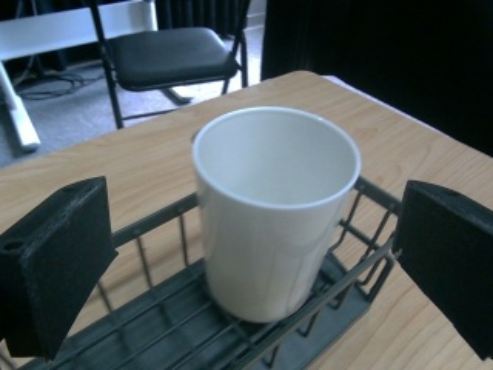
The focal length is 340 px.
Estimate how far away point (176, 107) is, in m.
1.63
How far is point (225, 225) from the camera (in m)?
0.14
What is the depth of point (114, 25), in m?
1.66
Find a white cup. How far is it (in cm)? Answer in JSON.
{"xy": [278, 158], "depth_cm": 18.5}
